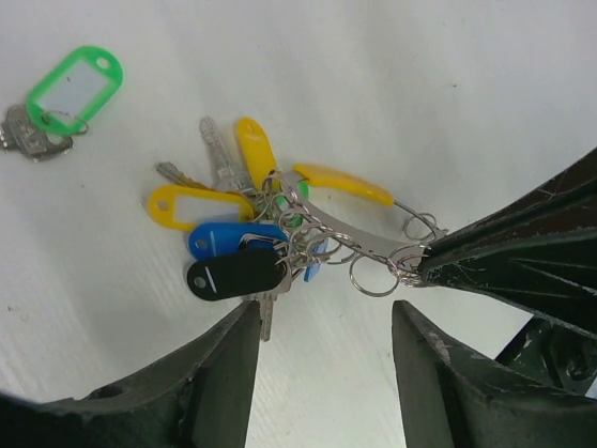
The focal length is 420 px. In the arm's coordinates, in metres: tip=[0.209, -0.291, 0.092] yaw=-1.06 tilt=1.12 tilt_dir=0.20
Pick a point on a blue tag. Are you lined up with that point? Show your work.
Blue tag: pixel (211, 240)
Going straight down, the gripper lands at: (241, 313)
Error right in the image ≈ -0.022 m
Error up in the image ≈ 0.034 m
Image right, in the arm's axes = (cos(yaw), sin(yaw)) = (cos(-1.06), sin(-1.06)) = (0.489, -0.872)
Image up, in the arm's axes = (-sin(yaw), cos(yaw)) = (0.872, 0.489)
Move = error right × image right + error up × image up = -0.022 × (0.489, -0.872) + 0.034 × (0.872, 0.489) = (0.019, 0.036) m
Target = tip + move = (0.209, -0.291) + (0.019, 0.036) = (0.228, -0.255) m
Length of the move = √(0.019² + 0.036²) = 0.041 m
Lined up (within 0.02 m)? 0.041 ≥ 0.02, so no
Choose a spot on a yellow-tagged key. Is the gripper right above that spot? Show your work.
Yellow-tagged key: pixel (180, 207)
Going straight down, the gripper lands at: (241, 313)
Error right in the image ≈ -0.035 m
Error up in the image ≈ 0.050 m
Image right, in the arm's axes = (cos(yaw), sin(yaw)) = (cos(-1.06), sin(-1.06)) = (0.489, -0.872)
Image up, in the arm's axes = (-sin(yaw), cos(yaw)) = (0.872, 0.489)
Move = error right × image right + error up × image up = -0.035 × (0.489, -0.872) + 0.050 × (0.872, 0.489) = (0.026, 0.055) m
Target = tip + move = (0.209, -0.291) + (0.026, 0.055) = (0.235, -0.236) m
Length of the move = √(0.026² + 0.055²) = 0.061 m
Lined up (within 0.02 m)? 0.061 ≥ 0.02, so no
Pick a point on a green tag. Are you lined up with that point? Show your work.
Green tag: pixel (82, 82)
Going straight down, the gripper lands at: (241, 313)
Error right in the image ≈ -0.079 m
Error up in the image ≈ 0.102 m
Image right, in the arm's axes = (cos(yaw), sin(yaw)) = (cos(-1.06), sin(-1.06)) = (0.489, -0.872)
Image up, in the arm's axes = (-sin(yaw), cos(yaw)) = (0.872, 0.489)
Move = error right × image right + error up × image up = -0.079 × (0.489, -0.872) + 0.102 × (0.872, 0.489) = (0.050, 0.119) m
Target = tip + move = (0.209, -0.291) + (0.050, 0.119) = (0.259, -0.172) m
Length of the move = √(0.050² + 0.119²) = 0.129 m
Lined up (within 0.02 m)? 0.129 ≥ 0.02, so no
